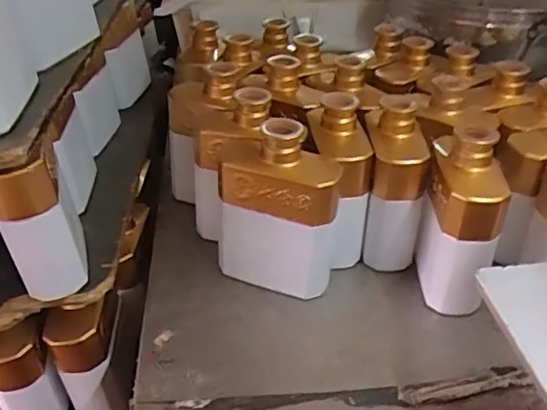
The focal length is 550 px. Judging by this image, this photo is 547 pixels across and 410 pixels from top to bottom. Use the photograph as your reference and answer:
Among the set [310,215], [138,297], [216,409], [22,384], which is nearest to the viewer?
[216,409]

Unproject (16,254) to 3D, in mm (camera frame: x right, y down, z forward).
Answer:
(-224, 43, 480)

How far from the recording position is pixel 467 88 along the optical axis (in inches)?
22.78

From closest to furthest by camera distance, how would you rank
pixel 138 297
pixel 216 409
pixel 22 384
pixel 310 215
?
pixel 216 409, pixel 310 215, pixel 22 384, pixel 138 297

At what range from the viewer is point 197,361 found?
47.2 centimetres

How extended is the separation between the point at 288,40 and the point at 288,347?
0.404 m

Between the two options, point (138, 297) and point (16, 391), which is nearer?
point (16, 391)

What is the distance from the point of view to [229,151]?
0.527m

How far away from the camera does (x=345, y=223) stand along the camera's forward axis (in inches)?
21.09

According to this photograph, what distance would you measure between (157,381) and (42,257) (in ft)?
0.496

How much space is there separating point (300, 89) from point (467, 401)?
0.352m

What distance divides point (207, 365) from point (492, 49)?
0.527 m

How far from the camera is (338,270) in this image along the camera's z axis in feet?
1.855

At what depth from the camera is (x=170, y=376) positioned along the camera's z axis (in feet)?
1.501

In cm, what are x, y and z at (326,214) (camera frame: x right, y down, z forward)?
(4.6, 0.9, 47.6)

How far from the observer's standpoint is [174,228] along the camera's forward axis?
25.08 inches

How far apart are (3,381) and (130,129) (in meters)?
0.445

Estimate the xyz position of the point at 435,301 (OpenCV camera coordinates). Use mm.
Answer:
(153, 91, 515)

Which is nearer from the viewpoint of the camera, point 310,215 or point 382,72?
point 310,215

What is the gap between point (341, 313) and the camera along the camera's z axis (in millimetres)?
521

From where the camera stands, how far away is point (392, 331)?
49.6 cm

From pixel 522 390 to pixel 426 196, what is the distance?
183mm
